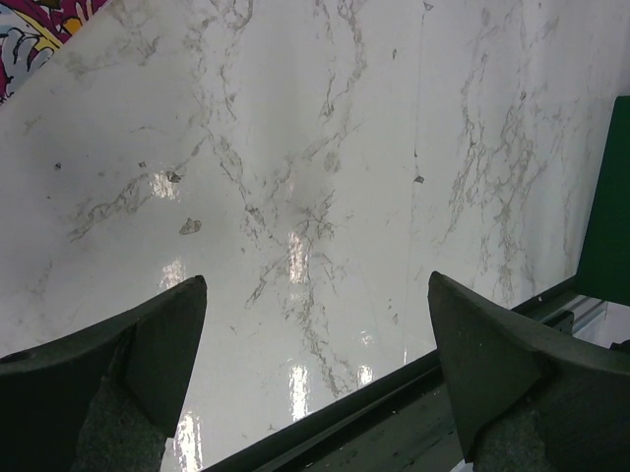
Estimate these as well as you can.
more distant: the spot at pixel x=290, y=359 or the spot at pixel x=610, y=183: the spot at pixel x=610, y=183
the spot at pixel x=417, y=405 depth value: 34 centimetres
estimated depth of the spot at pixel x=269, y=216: 21 centimetres
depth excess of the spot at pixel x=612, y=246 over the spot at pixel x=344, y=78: 30 centimetres
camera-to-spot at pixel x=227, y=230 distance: 20 centimetres
